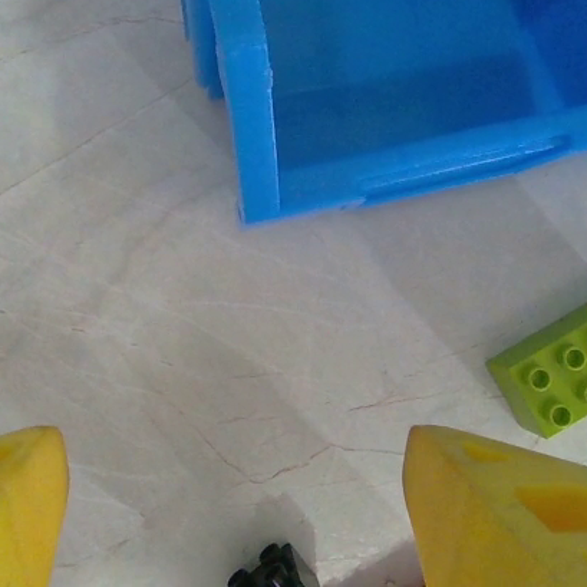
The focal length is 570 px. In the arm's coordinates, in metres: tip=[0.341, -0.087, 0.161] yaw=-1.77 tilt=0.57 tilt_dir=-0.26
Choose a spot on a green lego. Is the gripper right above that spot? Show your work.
Green lego: pixel (571, 368)
Where the gripper would land: (218, 369)
Error right in the image ≈ 0.136 m
Error up in the image ≈ 0.001 m
Image right, in the arm's axes = (cos(yaw), sin(yaw)) = (cos(-1.77), sin(-1.77)) = (-0.198, -0.980)
Image up, in the arm's axes = (-sin(yaw), cos(yaw)) = (0.980, -0.198)
Move = error right × image right + error up × image up = 0.136 × (-0.198, -0.980) + 0.001 × (0.980, -0.198) = (-0.026, -0.133) m
Goal = tip + move = (0.341, -0.087) + (-0.026, -0.133) = (0.315, -0.220) m
Length of the move = √((-0.026)² + (-0.133)²) = 0.136 m
Lined up (within 0.02 m)? 0.136 ≥ 0.02, so no
